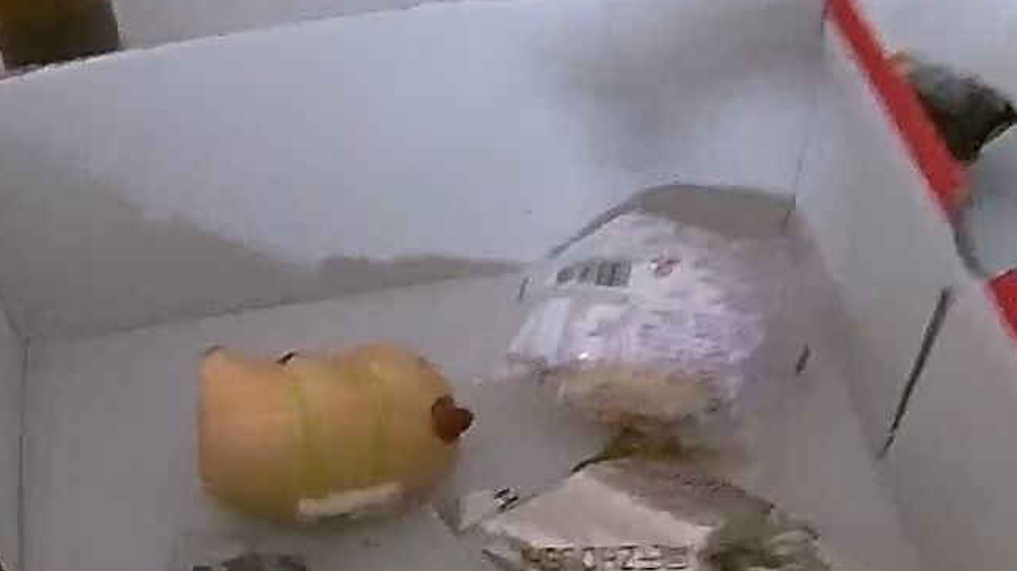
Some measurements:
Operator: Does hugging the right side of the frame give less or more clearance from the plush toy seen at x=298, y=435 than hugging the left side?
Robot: More
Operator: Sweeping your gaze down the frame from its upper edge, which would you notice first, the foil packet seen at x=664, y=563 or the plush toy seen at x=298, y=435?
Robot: The plush toy
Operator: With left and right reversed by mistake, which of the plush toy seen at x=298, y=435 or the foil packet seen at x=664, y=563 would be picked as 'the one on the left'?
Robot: The foil packet
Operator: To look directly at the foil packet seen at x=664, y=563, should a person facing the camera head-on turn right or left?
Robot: Left
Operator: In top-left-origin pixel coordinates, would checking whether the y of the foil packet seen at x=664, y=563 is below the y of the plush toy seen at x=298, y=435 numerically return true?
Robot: No
